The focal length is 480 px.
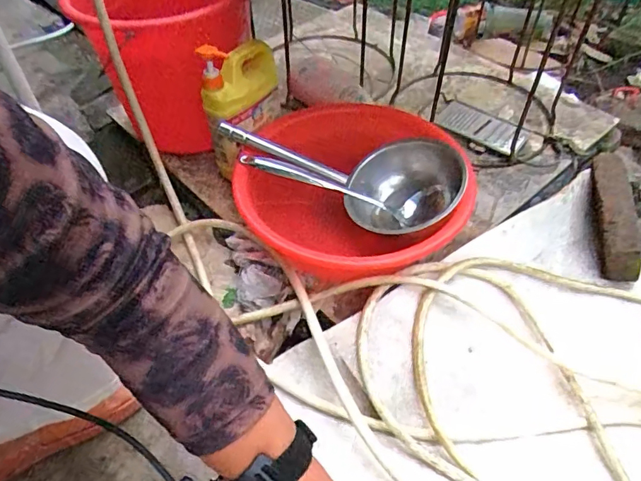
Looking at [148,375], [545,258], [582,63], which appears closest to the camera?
[148,375]

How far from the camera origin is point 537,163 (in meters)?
0.941

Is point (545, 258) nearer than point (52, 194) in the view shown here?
No

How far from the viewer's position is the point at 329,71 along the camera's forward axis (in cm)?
106.8

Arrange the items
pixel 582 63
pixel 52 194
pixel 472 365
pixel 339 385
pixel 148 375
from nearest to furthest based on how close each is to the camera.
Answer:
pixel 52 194 < pixel 148 375 < pixel 339 385 < pixel 472 365 < pixel 582 63

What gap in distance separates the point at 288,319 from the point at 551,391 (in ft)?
1.360

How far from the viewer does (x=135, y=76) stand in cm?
79.7

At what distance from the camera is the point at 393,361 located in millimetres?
651

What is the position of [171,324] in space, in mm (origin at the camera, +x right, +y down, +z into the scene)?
(-95, 54, 303)

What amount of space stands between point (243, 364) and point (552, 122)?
3.133ft

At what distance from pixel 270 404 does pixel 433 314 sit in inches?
15.66

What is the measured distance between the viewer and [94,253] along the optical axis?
27.4cm

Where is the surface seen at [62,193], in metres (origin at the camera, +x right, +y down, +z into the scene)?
(-0.138, -0.025, 0.255)

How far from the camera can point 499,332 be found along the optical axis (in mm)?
720

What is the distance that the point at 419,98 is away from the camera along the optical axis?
1.071 meters

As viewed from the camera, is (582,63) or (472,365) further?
(582,63)

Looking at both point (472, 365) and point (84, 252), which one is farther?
point (472, 365)

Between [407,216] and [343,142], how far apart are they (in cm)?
23.2

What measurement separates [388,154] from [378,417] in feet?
1.304

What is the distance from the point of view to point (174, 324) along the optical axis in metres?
0.304

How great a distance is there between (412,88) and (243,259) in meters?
0.628

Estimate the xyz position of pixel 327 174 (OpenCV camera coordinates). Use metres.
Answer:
(0.012, -0.105, 0.755)

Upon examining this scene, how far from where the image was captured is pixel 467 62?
1.191 meters
